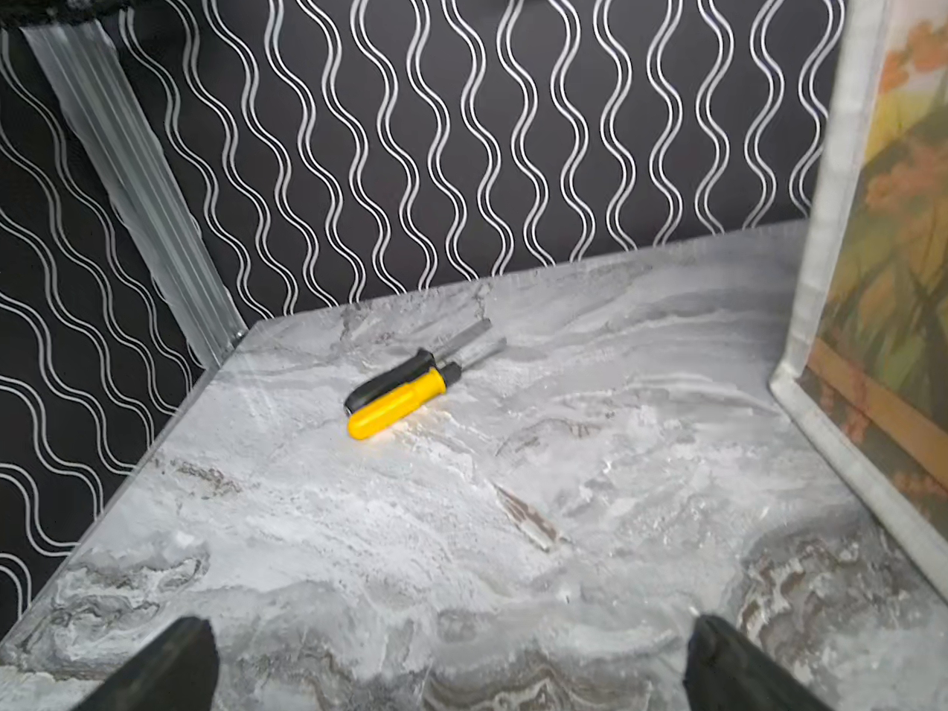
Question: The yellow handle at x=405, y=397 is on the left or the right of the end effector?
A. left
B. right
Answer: A

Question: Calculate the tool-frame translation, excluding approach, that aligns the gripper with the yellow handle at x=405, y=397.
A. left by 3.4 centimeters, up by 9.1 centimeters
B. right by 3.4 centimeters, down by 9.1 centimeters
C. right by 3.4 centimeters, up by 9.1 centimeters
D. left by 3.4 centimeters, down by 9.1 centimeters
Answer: D

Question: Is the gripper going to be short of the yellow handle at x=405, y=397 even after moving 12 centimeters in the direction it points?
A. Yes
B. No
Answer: A

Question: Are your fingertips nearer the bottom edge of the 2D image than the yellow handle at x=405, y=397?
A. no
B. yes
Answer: B

